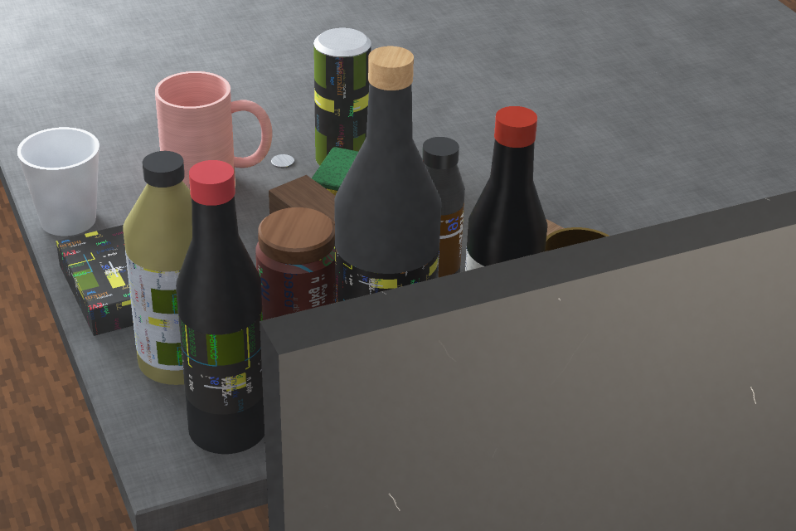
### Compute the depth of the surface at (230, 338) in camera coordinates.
roughly 1.01 m

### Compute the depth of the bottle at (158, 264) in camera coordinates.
roughly 1.07 m

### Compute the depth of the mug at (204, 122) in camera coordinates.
roughly 1.29 m

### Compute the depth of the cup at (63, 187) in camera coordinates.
roughly 1.26 m

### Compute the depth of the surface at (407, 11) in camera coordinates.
roughly 1.68 m

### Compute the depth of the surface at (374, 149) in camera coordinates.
roughly 0.98 m

